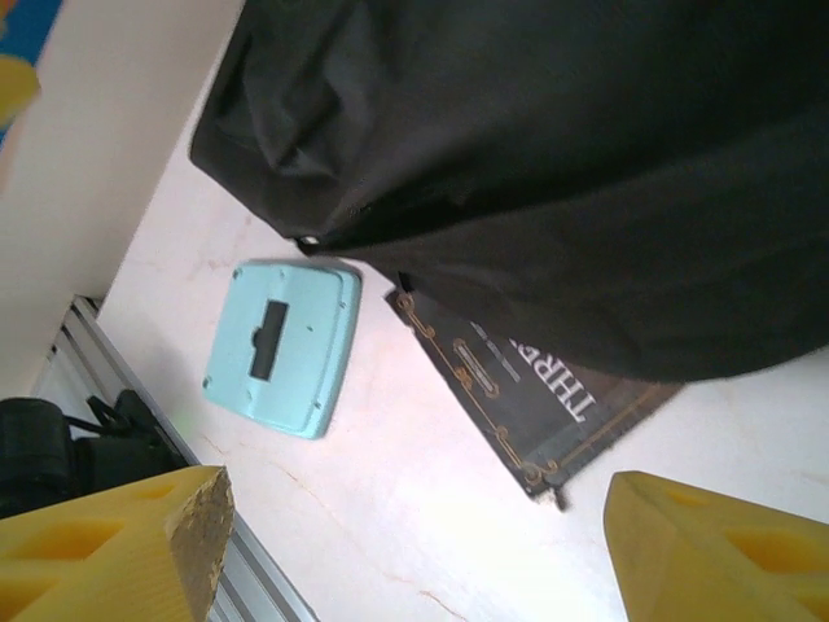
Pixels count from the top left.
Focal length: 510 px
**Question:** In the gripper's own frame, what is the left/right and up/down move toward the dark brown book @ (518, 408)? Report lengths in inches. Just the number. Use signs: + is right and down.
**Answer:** [2.0, 3.5]

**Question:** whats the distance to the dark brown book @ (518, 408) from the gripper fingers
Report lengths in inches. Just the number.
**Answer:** 6.8

